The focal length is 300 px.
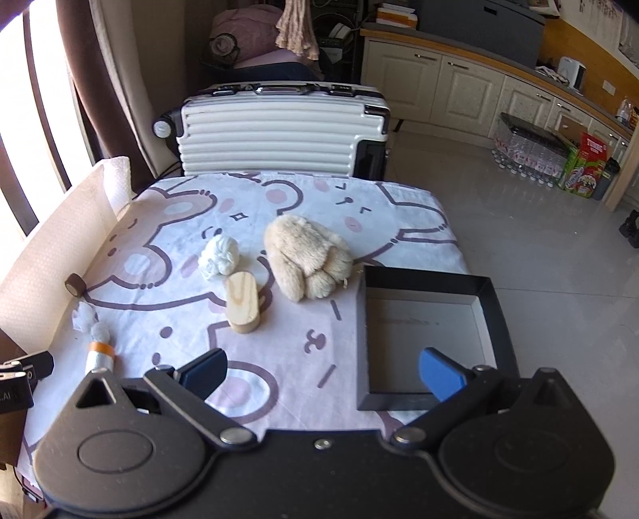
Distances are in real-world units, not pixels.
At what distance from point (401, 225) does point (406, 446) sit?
0.55 m

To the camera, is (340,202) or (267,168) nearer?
(340,202)

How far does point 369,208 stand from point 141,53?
676 mm

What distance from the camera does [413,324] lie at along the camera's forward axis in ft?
1.38

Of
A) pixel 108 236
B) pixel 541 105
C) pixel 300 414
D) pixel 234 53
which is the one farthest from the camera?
pixel 541 105

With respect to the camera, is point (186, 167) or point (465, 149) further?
point (465, 149)

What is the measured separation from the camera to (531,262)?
2.625 feet

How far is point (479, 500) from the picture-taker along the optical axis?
0.04 m

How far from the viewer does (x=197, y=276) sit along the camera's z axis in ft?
1.52

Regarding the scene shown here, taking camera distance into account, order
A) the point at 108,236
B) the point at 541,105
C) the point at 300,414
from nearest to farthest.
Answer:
the point at 300,414
the point at 108,236
the point at 541,105

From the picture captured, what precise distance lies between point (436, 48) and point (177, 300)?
142.7 cm

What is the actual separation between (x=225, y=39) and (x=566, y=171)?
1.63m

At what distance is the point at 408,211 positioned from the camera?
604mm

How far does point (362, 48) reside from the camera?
3.457 feet

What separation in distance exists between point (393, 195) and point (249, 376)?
19.03 inches

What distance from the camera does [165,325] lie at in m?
0.40

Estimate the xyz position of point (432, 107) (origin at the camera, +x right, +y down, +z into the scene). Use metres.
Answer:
(0.539, -0.850, 1.250)

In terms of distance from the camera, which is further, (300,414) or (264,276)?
(264,276)

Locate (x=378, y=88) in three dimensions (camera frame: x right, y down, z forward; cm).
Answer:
(25.5, -90.6, 120.8)

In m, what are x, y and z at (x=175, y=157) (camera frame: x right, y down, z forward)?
(-0.403, -0.322, 0.681)

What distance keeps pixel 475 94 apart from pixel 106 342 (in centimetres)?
168.7

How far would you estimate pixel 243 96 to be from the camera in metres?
0.56

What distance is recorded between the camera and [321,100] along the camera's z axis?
551mm
